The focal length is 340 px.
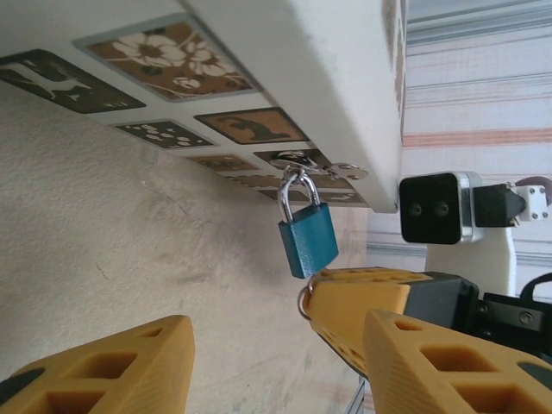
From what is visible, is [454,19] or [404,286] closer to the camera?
[404,286]

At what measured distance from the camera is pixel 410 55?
725mm

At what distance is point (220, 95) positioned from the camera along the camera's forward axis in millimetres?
85

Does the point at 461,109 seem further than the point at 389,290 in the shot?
Yes

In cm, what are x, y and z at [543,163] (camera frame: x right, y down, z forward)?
(49.1, -7.5, 60.2)

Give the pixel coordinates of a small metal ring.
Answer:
(304,302)

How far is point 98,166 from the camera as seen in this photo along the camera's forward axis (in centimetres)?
11.2

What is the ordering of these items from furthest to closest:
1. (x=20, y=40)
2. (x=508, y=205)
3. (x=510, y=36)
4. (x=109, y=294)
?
(x=510, y=36) > (x=508, y=205) > (x=109, y=294) > (x=20, y=40)

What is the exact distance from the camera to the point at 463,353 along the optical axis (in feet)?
0.228

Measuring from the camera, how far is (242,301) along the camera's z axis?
20.4cm

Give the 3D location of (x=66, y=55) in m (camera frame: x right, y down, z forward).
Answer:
(-0.045, -0.033, 0.073)

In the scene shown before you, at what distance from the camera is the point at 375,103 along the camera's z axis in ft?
0.359

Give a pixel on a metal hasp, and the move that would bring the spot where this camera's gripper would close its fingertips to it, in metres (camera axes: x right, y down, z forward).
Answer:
(302, 160), offset (0.011, -0.051, 0.035)

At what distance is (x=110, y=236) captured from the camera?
11.7cm

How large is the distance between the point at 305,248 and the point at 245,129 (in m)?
0.056

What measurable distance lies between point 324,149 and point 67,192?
82mm

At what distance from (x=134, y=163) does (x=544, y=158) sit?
2.386 ft

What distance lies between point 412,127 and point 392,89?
62.3cm

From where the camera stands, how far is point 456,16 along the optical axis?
68.4cm
